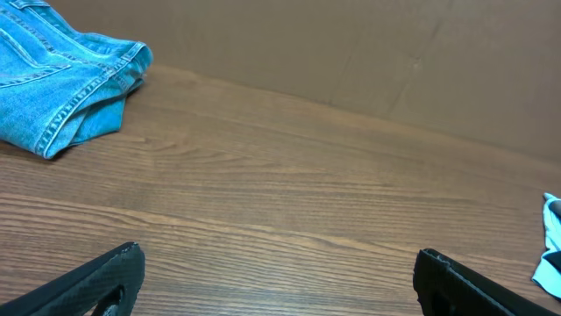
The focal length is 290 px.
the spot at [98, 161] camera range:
31.9 centimetres
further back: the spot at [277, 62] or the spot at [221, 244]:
the spot at [277, 62]
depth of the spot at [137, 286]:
9.2 centimetres
